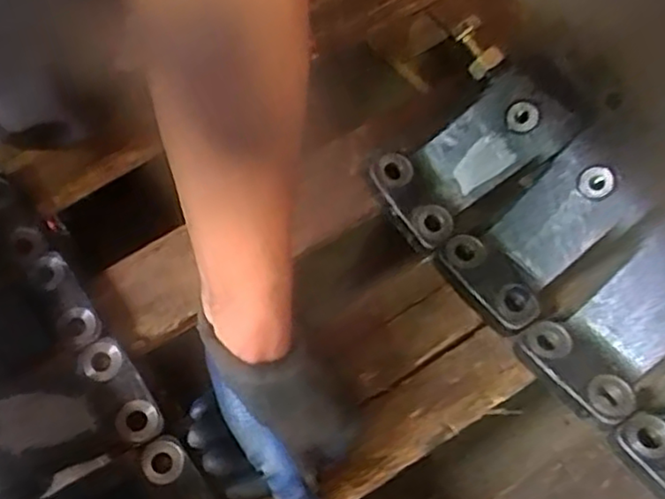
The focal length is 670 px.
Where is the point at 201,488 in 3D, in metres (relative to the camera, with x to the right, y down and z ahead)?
(-0.084, 0.154, 0.411)

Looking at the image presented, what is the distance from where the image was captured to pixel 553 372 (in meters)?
0.479

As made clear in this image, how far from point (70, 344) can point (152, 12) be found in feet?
0.815

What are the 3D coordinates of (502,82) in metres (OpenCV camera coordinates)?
(0.116, -0.116, 0.516)

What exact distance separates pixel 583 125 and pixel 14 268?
416 mm

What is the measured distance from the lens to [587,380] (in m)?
0.478

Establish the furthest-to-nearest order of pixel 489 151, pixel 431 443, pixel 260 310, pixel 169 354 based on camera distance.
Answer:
pixel 169 354, pixel 489 151, pixel 431 443, pixel 260 310

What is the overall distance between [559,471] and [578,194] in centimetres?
18.5

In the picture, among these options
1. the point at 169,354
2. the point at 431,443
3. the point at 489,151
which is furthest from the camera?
the point at 169,354

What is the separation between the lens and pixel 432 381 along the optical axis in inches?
19.22

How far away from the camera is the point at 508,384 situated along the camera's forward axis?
1.605 feet

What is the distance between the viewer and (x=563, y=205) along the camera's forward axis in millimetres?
501

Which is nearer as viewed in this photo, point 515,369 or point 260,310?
point 260,310

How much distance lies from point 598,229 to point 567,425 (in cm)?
17.8

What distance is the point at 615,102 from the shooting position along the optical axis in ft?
2.058

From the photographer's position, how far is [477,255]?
1.699 ft

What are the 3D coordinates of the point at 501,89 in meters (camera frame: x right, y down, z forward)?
(0.115, -0.112, 0.517)

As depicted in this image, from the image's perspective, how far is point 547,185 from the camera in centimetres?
50.7

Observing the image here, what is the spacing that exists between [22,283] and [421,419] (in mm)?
301

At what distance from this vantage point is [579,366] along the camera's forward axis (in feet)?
1.577

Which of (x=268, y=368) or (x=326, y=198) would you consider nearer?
(x=268, y=368)

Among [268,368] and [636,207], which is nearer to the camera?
[268,368]

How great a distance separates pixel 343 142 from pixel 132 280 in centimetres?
21.0
